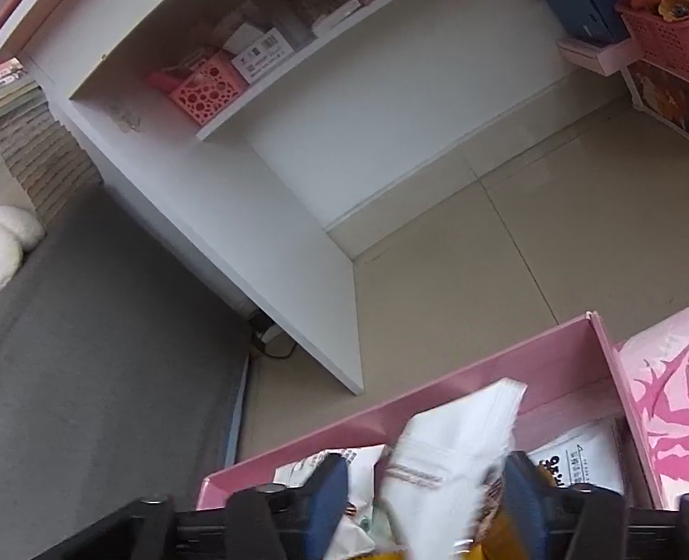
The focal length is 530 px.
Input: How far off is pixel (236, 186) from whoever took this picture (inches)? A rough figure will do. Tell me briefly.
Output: Seen from the camera, pixel (236, 186) lies at a depth of 34 in.
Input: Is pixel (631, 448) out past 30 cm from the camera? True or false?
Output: false
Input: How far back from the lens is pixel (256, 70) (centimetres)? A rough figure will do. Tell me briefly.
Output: Pixel (256, 70) lies at roughly 83 cm from the camera.
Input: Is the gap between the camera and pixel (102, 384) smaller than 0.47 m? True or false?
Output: false
